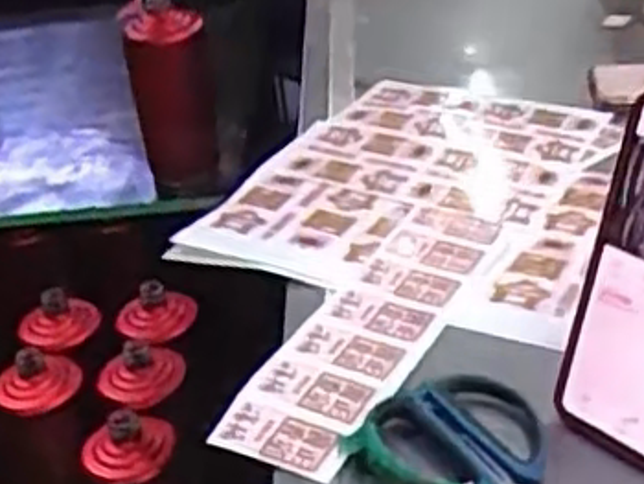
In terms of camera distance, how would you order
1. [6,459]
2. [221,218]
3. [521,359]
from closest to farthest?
[521,359] → [221,218] → [6,459]

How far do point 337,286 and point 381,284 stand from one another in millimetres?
27

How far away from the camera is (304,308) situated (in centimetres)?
64.7

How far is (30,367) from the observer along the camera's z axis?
0.976 m

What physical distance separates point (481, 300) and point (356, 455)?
0.532ft

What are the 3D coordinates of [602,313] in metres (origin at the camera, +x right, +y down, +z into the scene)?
(0.133, 0.034, 0.530)

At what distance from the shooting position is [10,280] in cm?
122.6

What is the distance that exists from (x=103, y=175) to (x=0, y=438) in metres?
0.564

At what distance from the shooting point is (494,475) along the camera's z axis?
512 millimetres

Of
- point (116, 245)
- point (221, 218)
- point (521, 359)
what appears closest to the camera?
point (521, 359)

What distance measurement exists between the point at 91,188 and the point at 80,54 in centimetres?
18.8

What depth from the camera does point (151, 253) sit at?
121.3cm

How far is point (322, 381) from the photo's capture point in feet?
1.934

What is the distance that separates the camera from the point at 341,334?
0.623 metres

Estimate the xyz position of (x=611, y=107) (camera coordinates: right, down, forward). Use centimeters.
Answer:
(22.4, -10.3, 87.9)

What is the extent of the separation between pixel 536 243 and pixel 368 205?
0.116 metres

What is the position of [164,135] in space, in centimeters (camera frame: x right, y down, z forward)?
(-16.8, -11.4, 119.5)

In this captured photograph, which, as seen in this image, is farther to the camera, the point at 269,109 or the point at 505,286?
the point at 269,109

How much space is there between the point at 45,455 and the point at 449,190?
481 millimetres

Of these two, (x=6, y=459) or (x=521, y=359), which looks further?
(x=6, y=459)

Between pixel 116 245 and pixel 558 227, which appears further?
pixel 116 245

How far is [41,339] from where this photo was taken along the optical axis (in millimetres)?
1046

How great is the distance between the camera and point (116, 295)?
1.245m
